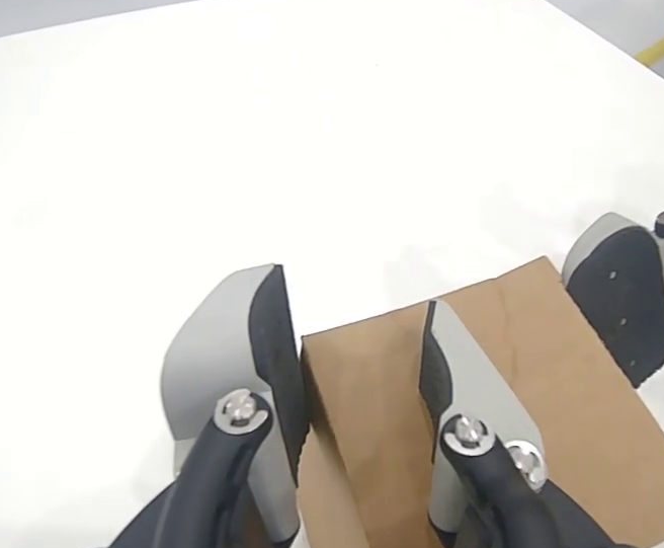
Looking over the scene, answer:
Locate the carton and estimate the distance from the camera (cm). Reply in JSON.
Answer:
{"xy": [575, 413], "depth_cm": 11.7}

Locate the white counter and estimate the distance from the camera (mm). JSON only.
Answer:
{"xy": [58, 181], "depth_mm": 260}

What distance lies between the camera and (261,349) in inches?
4.06

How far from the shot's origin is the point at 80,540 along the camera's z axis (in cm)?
16.2

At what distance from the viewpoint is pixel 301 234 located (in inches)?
10.82

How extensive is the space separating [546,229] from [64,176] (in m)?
0.295

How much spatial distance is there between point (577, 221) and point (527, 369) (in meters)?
0.257

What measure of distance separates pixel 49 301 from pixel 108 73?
177 millimetres

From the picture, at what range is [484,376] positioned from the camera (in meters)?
0.097

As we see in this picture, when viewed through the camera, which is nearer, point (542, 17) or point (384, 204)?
point (384, 204)

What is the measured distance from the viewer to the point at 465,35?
48.2cm

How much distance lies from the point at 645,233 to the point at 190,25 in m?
0.358

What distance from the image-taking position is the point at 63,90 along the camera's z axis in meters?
0.303

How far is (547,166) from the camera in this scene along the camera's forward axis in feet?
1.234

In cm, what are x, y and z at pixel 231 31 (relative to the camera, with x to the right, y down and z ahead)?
(-7.7, -18.5, 38.6)

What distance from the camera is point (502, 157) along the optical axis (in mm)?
368

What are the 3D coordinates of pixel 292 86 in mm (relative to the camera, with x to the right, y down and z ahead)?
(-29, -135, 361)

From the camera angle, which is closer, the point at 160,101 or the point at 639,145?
the point at 160,101

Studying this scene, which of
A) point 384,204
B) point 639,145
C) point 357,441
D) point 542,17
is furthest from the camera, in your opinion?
point 542,17
